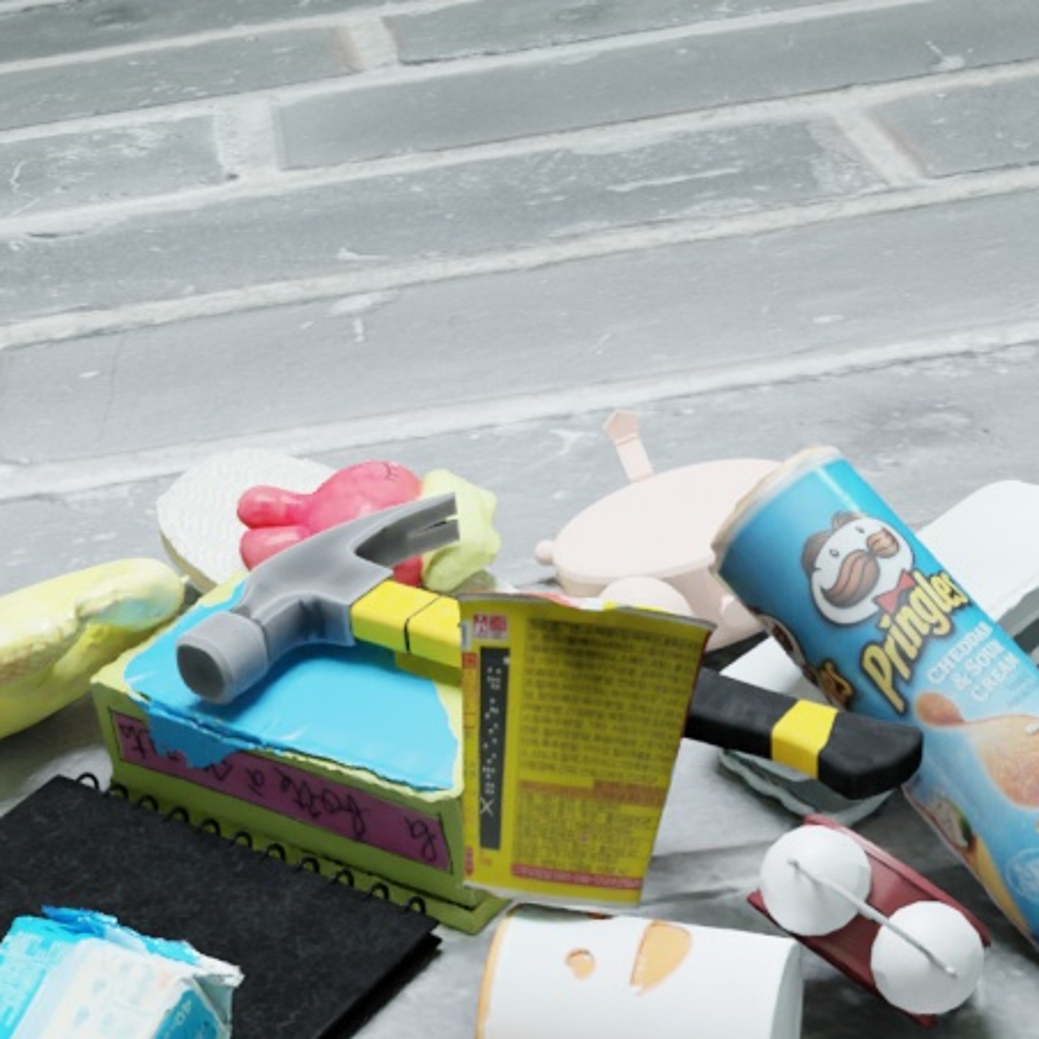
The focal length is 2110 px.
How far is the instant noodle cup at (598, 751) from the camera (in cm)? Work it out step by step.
Opposite edges: (578, 602), (578, 907)
True size: about 11.6 cm
Size in the image = 907 - 602 = 305 px
Distance from the camera = focal length * true size / size in the image = 2110 * 11.6 / 305 = 80.2 cm
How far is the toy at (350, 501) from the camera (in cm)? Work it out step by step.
Opposite edges: (235, 506), (498, 539)
True size: about 13.4 cm
Size in the image = sqrt((498 - 235)^2 + (539 - 506)^2) = 265 px
Distance from the camera = focal length * true size / size in the image = 2110 * 13.4 / 265 = 106.7 cm
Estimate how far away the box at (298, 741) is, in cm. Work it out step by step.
Opposite edges: (105, 738), (504, 899)
True size: about 19.9 cm
Size in the image = sqrt((504 - 105)^2 + (899 - 738)^2) = 430 px
Distance from the camera = focal length * true size / size in the image = 2110 * 19.9 / 430 = 97.6 cm
